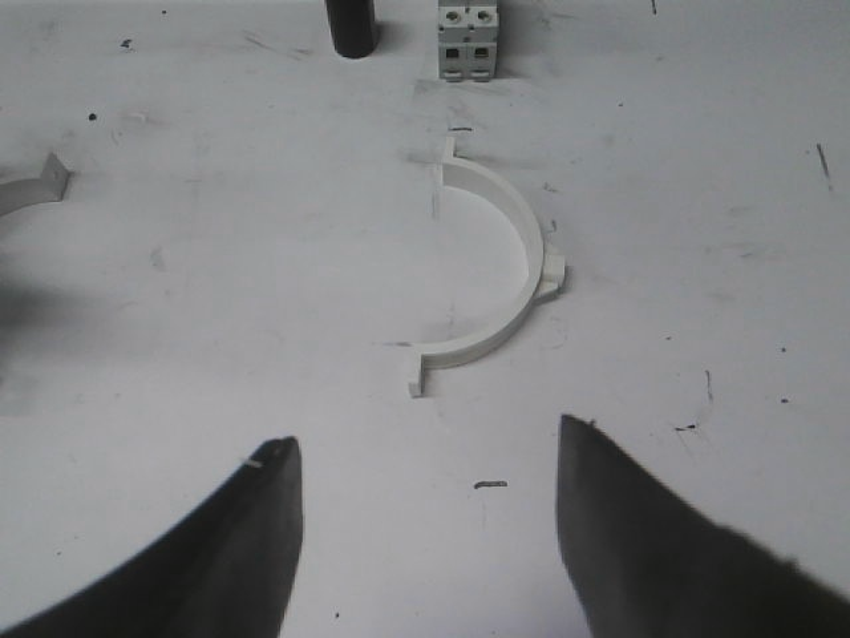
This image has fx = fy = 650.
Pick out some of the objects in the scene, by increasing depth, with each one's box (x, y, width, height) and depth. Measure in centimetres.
- white curved plastic bracket: [408, 137, 158, 260], 34.5 cm
- white curved plastic bracket: [0, 153, 70, 64], 38.1 cm
- gray terminal block: [438, 0, 61, 81], 39.0 cm

